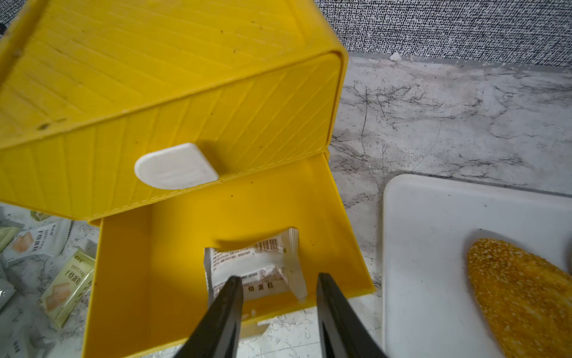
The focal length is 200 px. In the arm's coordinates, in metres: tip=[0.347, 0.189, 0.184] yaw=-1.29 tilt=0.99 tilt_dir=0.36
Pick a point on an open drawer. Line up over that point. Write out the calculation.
Open drawer: pixel (148, 279)
Where the gripper would land: (295, 294)
Error right in the picture ≈ -0.133 m
Error up in the picture ≈ 0.009 m
Picture right, in the arm's axes = (cos(yaw), sin(yaw)) = (cos(-1.29), sin(-1.29)) = (0.277, -0.961)
Picture up, in the arm's axes = (-sin(yaw), cos(yaw)) = (0.961, 0.277)
Move = error right · picture right + error up · picture up = -0.133 · (0.277, -0.961) + 0.009 · (0.961, 0.277) = (-0.028, 0.130) m
Goal = tip + move = (0.347, 0.189) + (-0.028, 0.130) = (0.319, 0.319) m
Length of the move = √((-0.028)² + 0.130²) = 0.133 m
Lined up before moving (within 0.02 m)? 0.133 ≥ 0.02, so no
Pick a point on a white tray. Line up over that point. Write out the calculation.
White tray: pixel (433, 233)
Where the gripper would land: (295, 294)
Error right in the picture ≈ 0.176 m
Error up in the picture ≈ 0.063 m
Picture right, in the arm's axes = (cos(yaw), sin(yaw)) = (cos(-1.29), sin(-1.29)) = (0.277, -0.961)
Picture up, in the arm's axes = (-sin(yaw), cos(yaw)) = (0.961, 0.277)
Move = error right · picture right + error up · picture up = 0.176 · (0.277, -0.961) + 0.063 · (0.961, 0.277) = (0.109, -0.152) m
Goal = tip + move = (0.347, 0.189) + (0.109, -0.152) = (0.456, 0.037) m
Length of the move = √(0.109² + (-0.152)²) = 0.187 m
Lined up before moving (within 0.02 m)? 0.187 ≥ 0.02, so no
